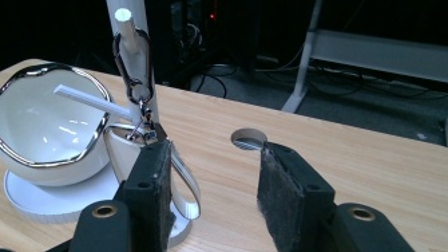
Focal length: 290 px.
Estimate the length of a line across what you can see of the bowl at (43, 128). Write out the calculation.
Physical size ≈ 12.6 cm
Opposite edges: (44, 185), (52, 63)
Size in the image = sqrt((52 - 44)^2 + (185 - 63)^2) = 122 px
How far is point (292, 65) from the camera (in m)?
1.864
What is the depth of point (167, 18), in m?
1.487
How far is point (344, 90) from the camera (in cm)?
172.4
